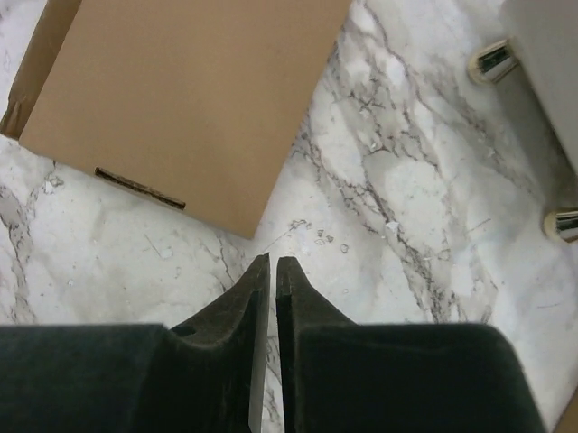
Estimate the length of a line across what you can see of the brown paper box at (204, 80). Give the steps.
Real size ≈ 14.4 cm
Opposite edges: (42, 15), (301, 120)
Size in pixels = √((301 − 42)² + (120 − 15)²) = 279 px
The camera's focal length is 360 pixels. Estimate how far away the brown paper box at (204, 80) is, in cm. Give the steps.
Depth = focal length × real size ÷ size in pixels = 360 × 14.4 ÷ 279 = 18.6 cm
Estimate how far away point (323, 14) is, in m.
0.202
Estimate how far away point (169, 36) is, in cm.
18.9
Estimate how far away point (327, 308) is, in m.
0.090
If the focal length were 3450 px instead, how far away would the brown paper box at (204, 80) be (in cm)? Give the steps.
Depth = focal length × real size ÷ size in pixels = 3450 × 14.4 ÷ 279 = 178.1 cm
